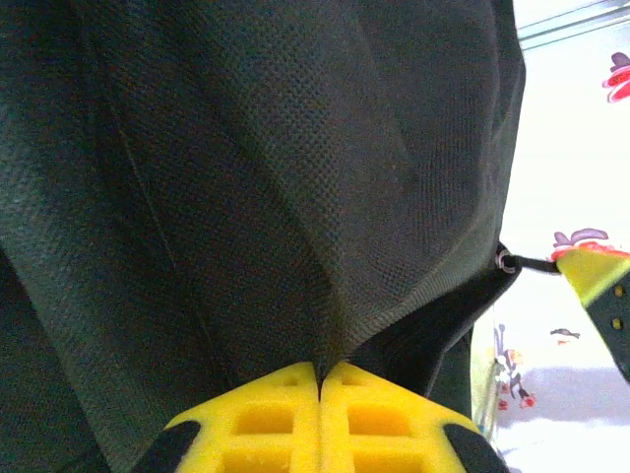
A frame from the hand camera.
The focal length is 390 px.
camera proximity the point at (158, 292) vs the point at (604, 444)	point at (158, 292)
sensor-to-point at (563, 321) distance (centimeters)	63.3
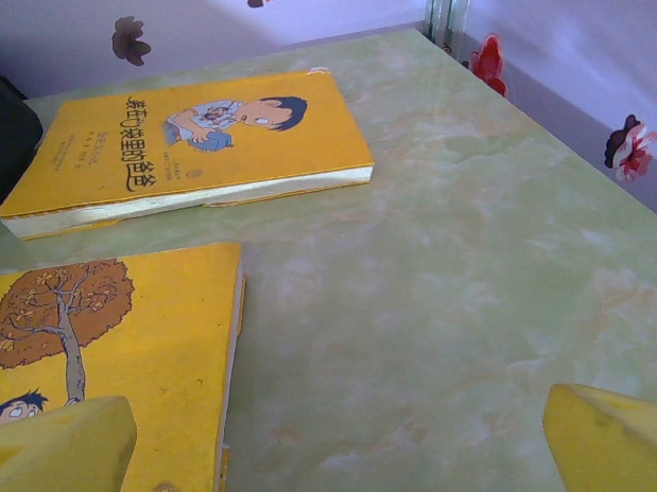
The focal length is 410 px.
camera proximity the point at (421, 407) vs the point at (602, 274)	point at (421, 407)
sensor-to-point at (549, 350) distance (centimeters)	17.6
